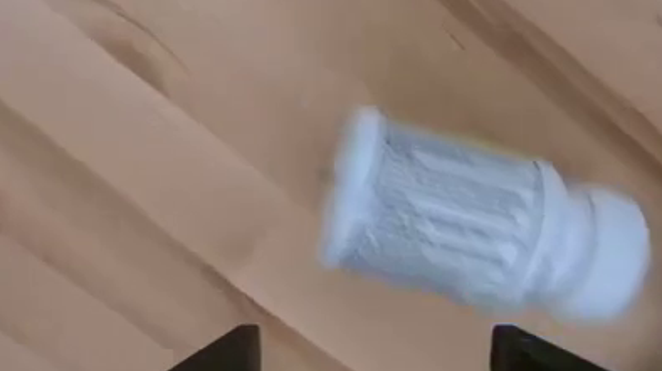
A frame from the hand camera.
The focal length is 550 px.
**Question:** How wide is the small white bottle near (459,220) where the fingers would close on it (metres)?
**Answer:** My estimate is 0.045 metres.

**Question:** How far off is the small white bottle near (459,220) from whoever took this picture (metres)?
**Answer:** The camera is 0.151 metres from the small white bottle near (459,220).

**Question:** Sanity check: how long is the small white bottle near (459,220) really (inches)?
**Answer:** Roughly 3.8 inches at its longest.

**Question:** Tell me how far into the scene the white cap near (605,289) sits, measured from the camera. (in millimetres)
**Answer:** 160 millimetres, roughly.

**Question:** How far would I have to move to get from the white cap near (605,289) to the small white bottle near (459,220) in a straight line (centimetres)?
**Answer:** Roughly 5.1 centimetres in a straight line.

